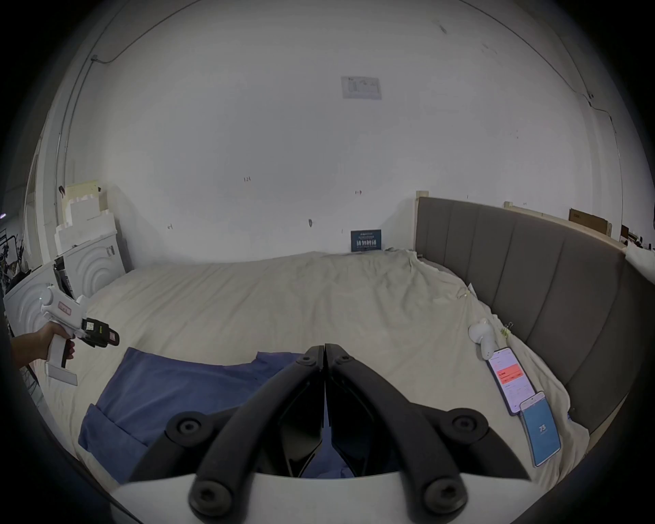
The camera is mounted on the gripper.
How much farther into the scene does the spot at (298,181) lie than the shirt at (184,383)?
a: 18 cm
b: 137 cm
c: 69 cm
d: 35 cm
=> c
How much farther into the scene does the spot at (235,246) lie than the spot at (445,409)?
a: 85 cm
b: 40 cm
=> a
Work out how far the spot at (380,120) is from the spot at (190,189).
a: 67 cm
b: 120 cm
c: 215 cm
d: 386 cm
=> b
